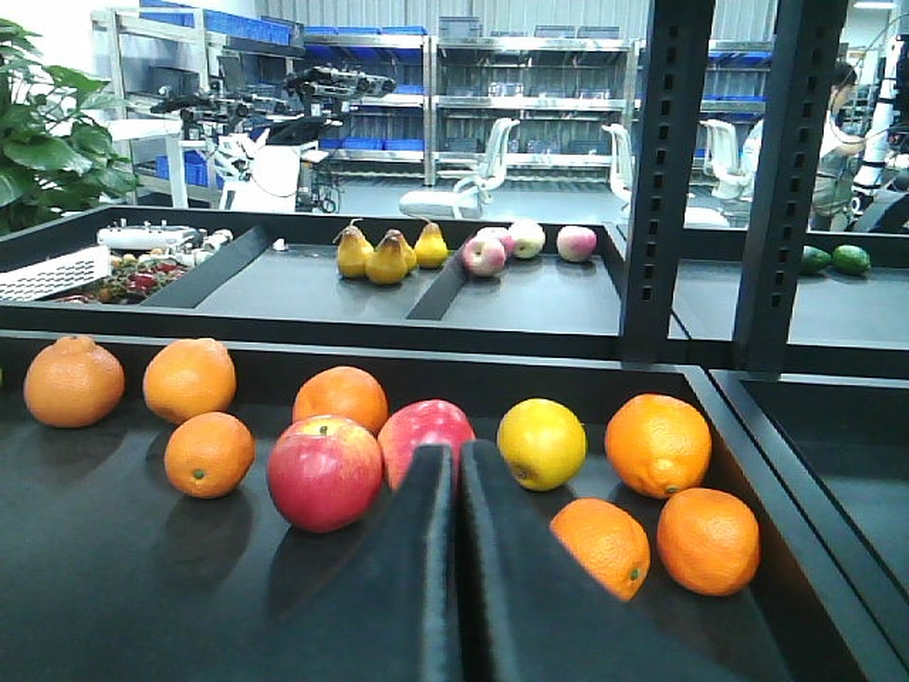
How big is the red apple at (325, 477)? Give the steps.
Actual size: about 9.6 cm
Opposite edges: (325, 415), (325, 532)
Size in pixels = 532 - 415 = 117 px
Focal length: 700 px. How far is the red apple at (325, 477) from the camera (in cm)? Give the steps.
Depth = focal length * actual size / size in pixels = 700 * 9.6 / 117 = 57.4 cm
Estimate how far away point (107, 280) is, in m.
1.155
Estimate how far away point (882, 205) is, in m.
2.403
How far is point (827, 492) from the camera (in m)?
0.596
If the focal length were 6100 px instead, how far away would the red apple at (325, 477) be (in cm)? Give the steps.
Depth = focal length * actual size / size in pixels = 6100 * 9.6 / 117 = 500.5 cm
